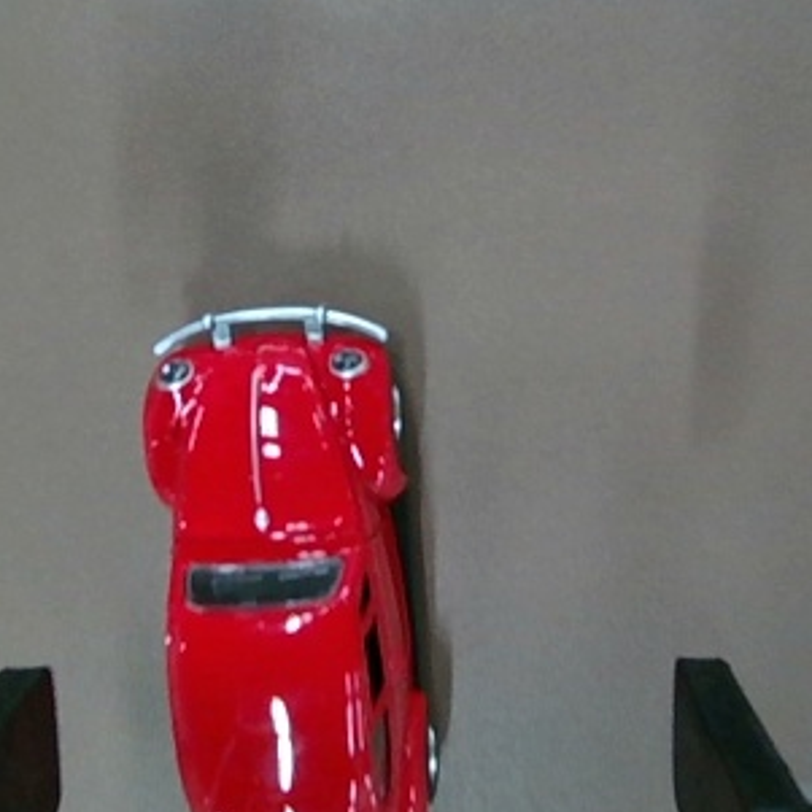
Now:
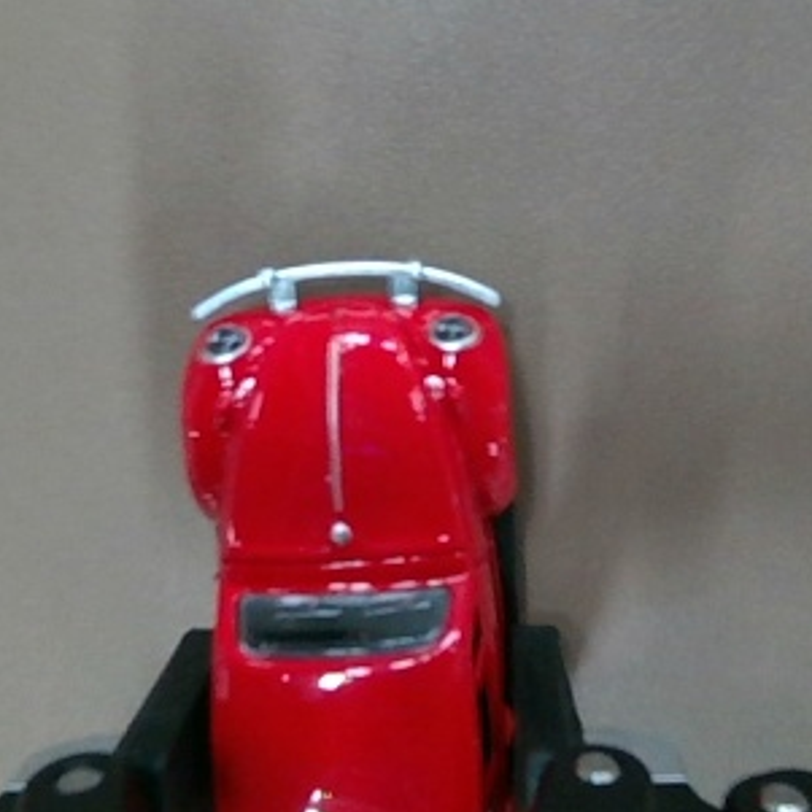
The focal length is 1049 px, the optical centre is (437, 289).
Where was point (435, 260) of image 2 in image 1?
[367, 300]
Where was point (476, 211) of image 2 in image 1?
[398, 261]
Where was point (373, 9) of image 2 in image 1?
[312, 104]
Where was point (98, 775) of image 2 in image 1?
on the gripper
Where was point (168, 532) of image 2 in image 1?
[159, 522]
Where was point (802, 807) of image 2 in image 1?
on the gripper
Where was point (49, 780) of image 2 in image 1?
on the gripper
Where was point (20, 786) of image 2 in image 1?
on the gripper
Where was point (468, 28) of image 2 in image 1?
[387, 118]
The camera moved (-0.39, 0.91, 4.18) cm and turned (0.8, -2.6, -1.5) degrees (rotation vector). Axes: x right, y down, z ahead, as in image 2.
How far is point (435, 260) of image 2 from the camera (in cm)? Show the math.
Match in image 1: (367, 300)
Lens distortion: small
With the camera's turn undone = (367, 300) rotated by (-0.8, 2.6, 1.5) degrees = (414, 313)
Disparity in y = 313 − 260 = 53 px
Pixels from centre = 313 − 289 = 24 px
Depth = (focal length × move down − pixels from centre × move ahead) / disparity = (1049 × 0.91 − 24 × 4.18) / 53 = (954.59 − 100.32) / 53 = 854.27 / 53 = 16.1 cm
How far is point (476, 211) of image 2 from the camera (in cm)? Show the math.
Match in image 1: (398, 261)
Lens distortion: small
With the camera's turn undone = (398, 261) rotated by (-0.8, 2.6, 1.5) degrees = (446, 275)
Disparity in y = 275 − 211 = 64 px
Pixels from centre = 275 − 289 = -14 px
Depth = (focal length × move down − pixels from centre × move ahead) / disparity = (1049 × 0.91 − (-14) × 4.18) / 64 = (954.59 − (-58.52)) / 64 = 1013.11 / 64 = 15.8 cm
